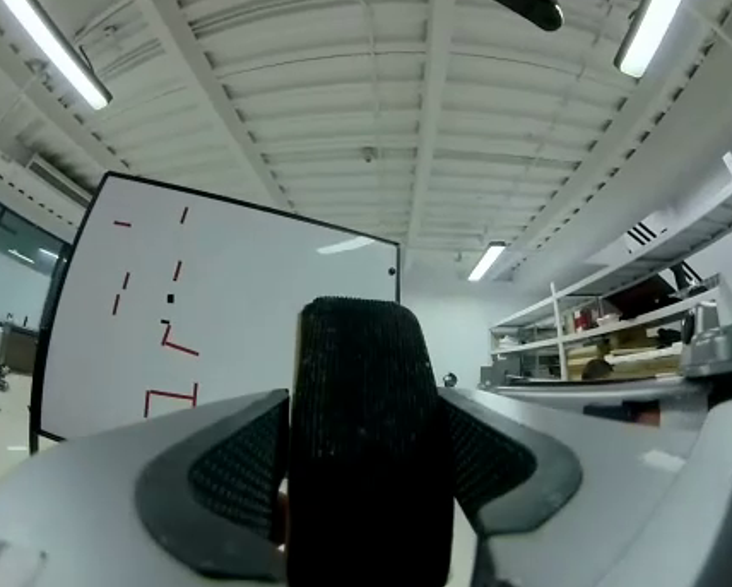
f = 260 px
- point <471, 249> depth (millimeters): 3787
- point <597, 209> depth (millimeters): 2328
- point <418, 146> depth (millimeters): 1977
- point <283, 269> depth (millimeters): 870
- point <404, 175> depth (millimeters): 2411
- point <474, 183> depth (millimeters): 2429
